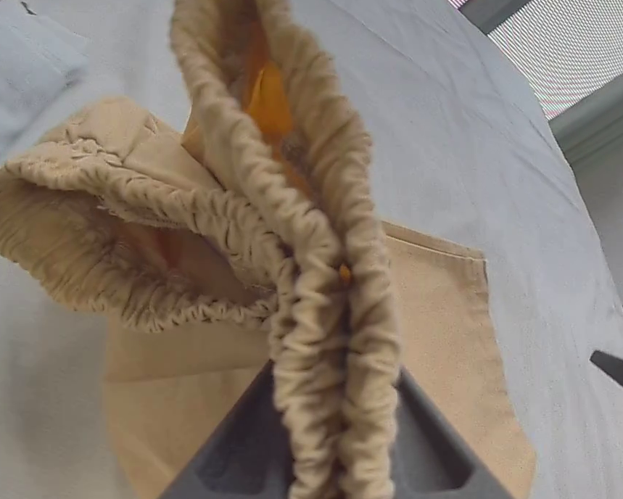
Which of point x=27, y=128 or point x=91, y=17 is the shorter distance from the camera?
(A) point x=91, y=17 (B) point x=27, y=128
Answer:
(B) point x=27, y=128
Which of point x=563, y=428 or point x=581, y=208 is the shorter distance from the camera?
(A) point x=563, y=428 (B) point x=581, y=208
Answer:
(A) point x=563, y=428
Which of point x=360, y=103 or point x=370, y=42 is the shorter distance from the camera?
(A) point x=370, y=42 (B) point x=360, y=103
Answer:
(B) point x=360, y=103
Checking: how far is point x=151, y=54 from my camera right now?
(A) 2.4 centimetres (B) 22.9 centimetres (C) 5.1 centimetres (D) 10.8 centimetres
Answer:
(B) 22.9 centimetres
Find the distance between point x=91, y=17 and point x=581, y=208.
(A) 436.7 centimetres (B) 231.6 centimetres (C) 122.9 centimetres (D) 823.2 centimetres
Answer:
(C) 122.9 centimetres
